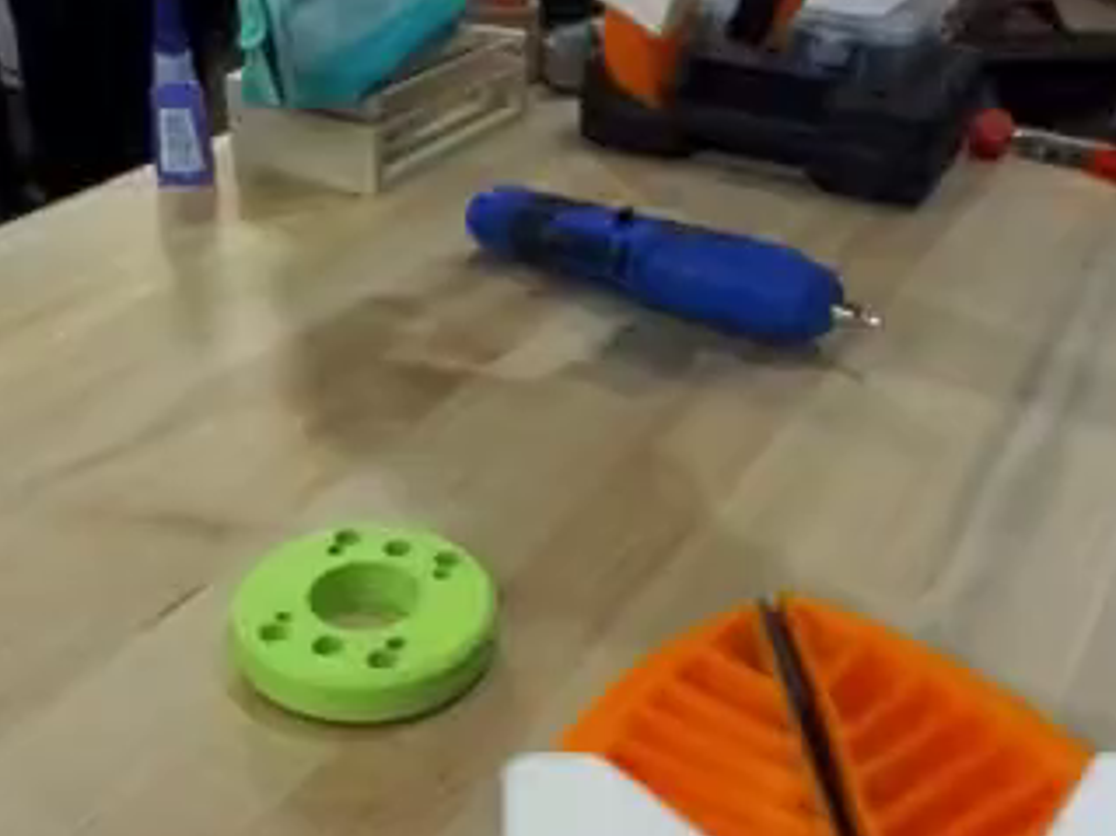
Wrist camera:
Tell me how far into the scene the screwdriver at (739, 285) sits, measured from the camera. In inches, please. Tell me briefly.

The depth is 23.9 inches.

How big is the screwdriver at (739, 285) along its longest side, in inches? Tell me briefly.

It's 8.7 inches long.

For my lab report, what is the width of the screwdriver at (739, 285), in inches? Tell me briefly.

That'd be about 1.6 inches.

